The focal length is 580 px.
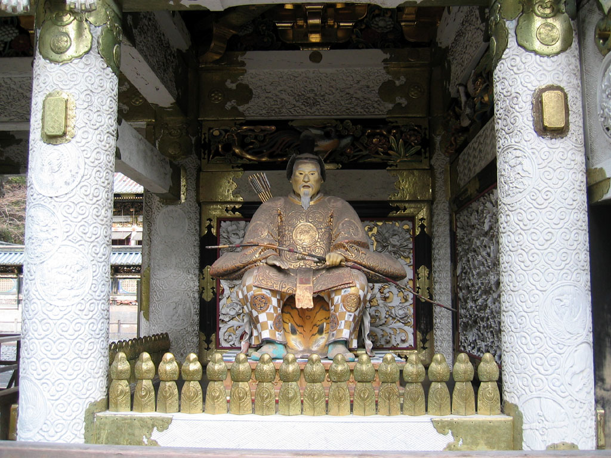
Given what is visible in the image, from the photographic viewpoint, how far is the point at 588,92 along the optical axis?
12.0ft

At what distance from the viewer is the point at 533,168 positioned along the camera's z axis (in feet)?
11.8

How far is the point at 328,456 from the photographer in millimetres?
2604

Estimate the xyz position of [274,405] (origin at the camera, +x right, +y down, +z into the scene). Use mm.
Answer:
(-194, 1116, 3652)

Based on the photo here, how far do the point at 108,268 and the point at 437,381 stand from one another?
229 cm

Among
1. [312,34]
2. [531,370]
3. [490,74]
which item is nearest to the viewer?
[531,370]

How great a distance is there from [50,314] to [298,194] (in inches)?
100

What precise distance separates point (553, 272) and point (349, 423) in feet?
5.05

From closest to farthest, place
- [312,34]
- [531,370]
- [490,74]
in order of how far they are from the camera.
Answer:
[531,370] < [490,74] < [312,34]

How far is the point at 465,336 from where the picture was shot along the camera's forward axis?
6020 millimetres

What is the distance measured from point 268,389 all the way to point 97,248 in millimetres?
1437

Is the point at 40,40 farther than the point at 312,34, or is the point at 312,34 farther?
the point at 312,34

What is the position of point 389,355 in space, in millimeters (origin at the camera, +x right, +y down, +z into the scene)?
(546, 820, 3742)

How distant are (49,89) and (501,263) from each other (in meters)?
3.15

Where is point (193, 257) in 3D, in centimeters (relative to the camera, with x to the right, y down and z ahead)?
(-129, 33, 668)

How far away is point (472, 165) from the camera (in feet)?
18.5

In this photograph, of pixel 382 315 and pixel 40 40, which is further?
pixel 382 315

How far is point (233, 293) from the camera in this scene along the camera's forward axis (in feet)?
21.7

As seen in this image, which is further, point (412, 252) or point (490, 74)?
point (412, 252)

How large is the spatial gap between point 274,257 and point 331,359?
965 mm

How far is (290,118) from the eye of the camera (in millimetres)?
6754

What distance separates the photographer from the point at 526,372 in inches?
137

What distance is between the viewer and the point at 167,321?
6.55 meters
